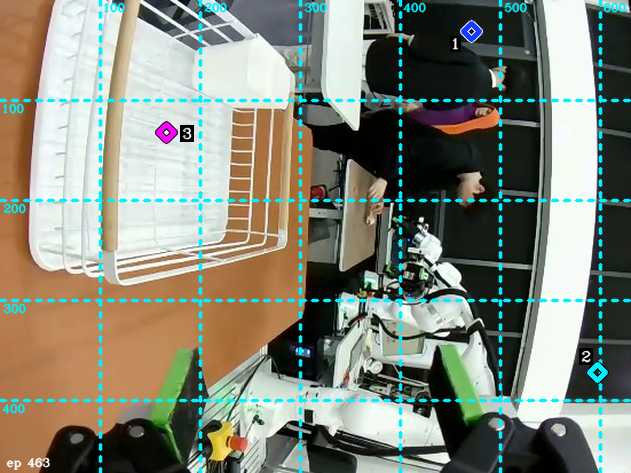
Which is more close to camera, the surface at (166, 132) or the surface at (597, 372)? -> the surface at (166, 132)
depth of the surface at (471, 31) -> 339 centimeters
